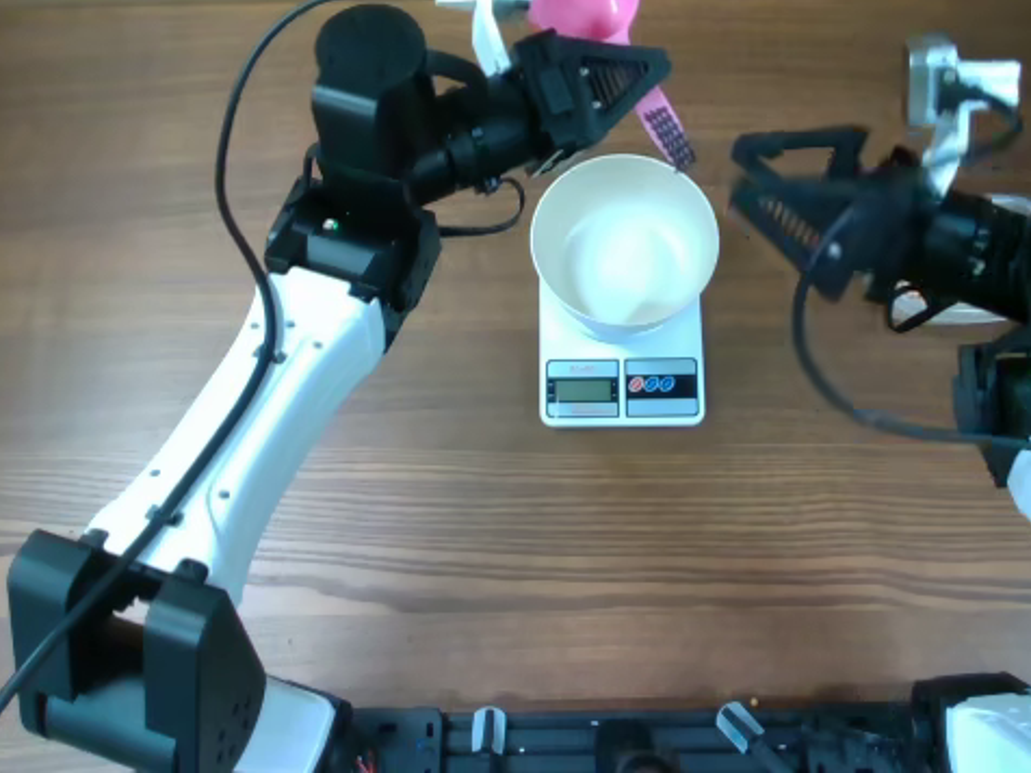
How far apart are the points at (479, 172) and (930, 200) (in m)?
0.26
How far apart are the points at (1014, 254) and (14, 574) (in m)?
0.51
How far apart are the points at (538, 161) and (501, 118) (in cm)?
4.9
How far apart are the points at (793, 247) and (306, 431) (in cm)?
26.9
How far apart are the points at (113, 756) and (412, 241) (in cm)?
29.3
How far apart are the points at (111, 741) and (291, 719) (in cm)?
19.2
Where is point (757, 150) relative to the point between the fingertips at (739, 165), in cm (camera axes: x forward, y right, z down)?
4.2, 1.8, -1.9
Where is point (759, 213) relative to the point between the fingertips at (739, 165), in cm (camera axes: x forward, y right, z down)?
-4.4, 0.3, 3.5
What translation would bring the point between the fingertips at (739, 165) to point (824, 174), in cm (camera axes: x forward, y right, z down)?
-6.2, 3.3, 1.8
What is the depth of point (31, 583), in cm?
40.7
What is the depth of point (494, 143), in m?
0.58
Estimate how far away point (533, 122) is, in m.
0.58
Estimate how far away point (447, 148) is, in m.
0.58
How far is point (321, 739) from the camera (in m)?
0.67
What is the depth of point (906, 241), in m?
0.52
